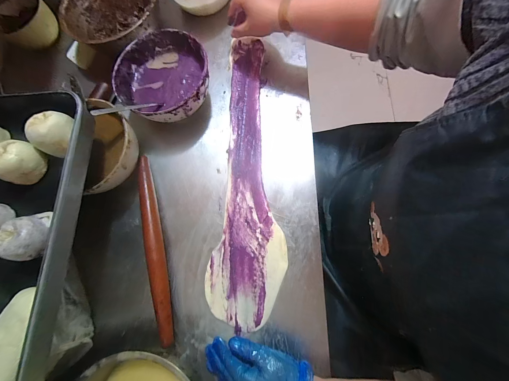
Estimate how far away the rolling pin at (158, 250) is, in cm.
38.7
